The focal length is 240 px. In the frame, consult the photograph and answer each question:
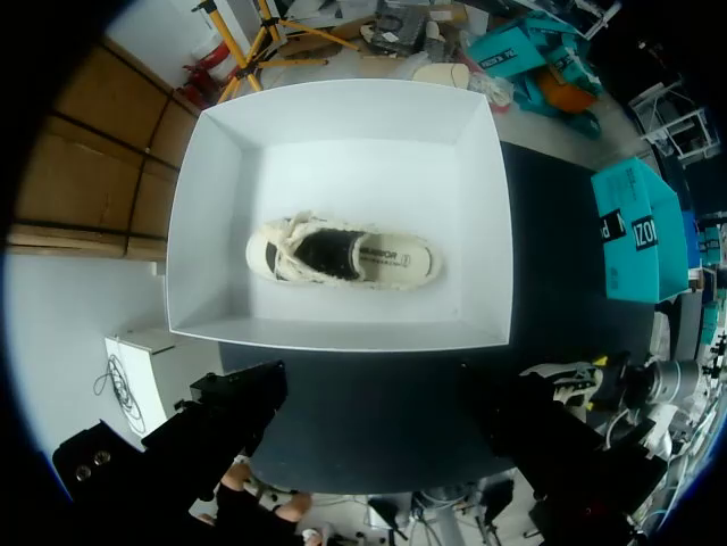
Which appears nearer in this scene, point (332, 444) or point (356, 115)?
point (356, 115)

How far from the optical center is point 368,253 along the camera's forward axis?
32.0 cm

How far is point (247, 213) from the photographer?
34.5 centimetres

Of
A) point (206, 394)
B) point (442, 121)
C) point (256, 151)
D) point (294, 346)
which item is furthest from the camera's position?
point (256, 151)

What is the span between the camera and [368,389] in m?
0.347

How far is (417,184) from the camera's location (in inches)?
13.54

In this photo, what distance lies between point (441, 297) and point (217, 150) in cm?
40.7

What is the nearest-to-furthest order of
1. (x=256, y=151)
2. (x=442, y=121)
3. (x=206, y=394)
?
1. (x=206, y=394)
2. (x=442, y=121)
3. (x=256, y=151)

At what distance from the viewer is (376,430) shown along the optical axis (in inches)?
13.69

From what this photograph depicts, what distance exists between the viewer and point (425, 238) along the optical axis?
344mm

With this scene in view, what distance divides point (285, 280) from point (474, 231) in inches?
9.98

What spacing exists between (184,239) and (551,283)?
0.575 meters

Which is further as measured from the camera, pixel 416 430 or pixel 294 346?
pixel 416 430

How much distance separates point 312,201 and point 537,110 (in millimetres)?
1708

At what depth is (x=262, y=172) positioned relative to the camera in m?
0.344

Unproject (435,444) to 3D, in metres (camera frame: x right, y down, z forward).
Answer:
(0.117, 0.293, 0.347)

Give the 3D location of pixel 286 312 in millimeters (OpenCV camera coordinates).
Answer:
(-127, 48, 347)

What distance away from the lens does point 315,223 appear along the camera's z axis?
279mm

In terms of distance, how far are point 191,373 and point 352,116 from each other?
1.727 m

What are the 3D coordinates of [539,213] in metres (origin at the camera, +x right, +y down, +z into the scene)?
(0.304, -0.121, 0.344)

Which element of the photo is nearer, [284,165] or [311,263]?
[311,263]

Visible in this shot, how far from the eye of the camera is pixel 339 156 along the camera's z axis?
34.4 centimetres

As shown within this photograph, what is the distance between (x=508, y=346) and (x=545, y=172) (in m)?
0.342
